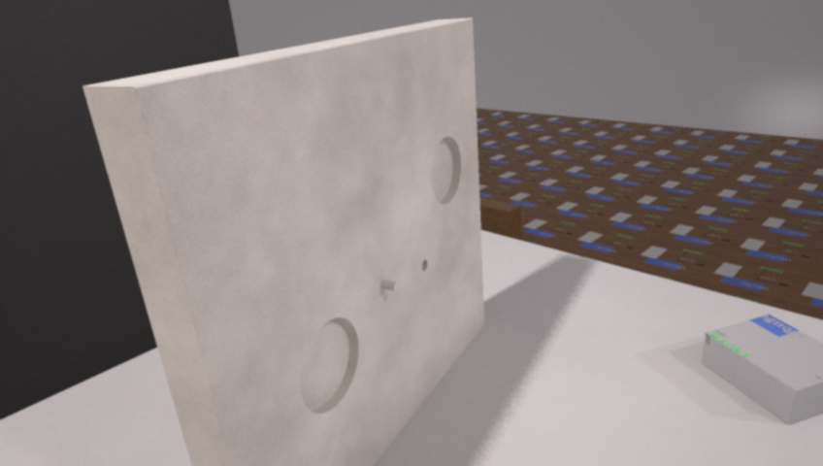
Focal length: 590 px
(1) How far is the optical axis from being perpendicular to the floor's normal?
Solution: Approx. 22 deg
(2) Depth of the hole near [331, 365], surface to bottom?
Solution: Approx. 0.5 cm
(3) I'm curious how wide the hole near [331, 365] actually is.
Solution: Approx. 3.9 cm
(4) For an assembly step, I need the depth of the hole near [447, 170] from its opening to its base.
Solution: Approx. 0.5 cm
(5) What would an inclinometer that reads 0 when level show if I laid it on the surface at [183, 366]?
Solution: Approx. 90 deg
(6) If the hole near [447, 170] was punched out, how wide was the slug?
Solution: Approx. 3.6 cm
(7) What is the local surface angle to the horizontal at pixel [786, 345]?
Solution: Approx. 0 deg
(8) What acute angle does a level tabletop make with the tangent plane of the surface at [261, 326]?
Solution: Approx. 90 deg
